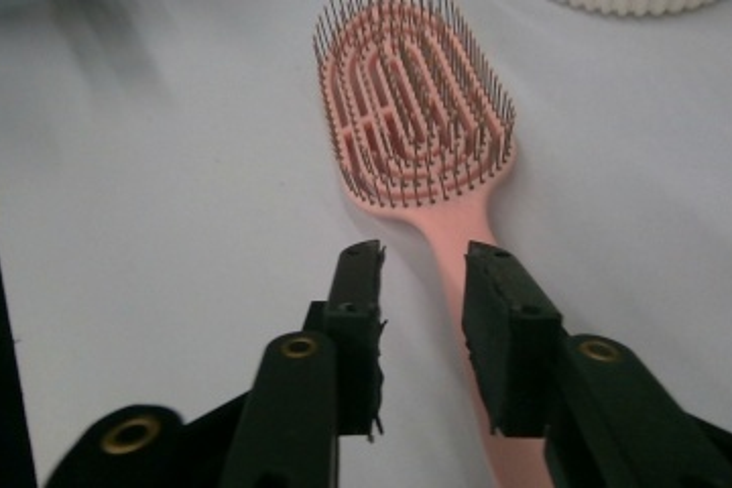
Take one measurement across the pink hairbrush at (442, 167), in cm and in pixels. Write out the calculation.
Actual span ~ 6.6 cm
Endpoints: (347, 187), (514, 153)
Span in the image = sqrt((514 - 347)**2 + (187 - 153)**2) = 170 px
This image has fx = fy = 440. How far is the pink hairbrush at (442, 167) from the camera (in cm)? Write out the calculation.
Distance = focal length * actual span / span in the image = 440 * 6.6 / 170 = 17.1 cm
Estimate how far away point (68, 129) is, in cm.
24.7
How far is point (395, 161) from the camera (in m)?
0.17
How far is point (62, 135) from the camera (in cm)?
24.6
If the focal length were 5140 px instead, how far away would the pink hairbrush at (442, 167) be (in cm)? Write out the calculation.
Distance = focal length * actual span / span in the image = 5140 * 6.6 / 170 = 199.6 cm
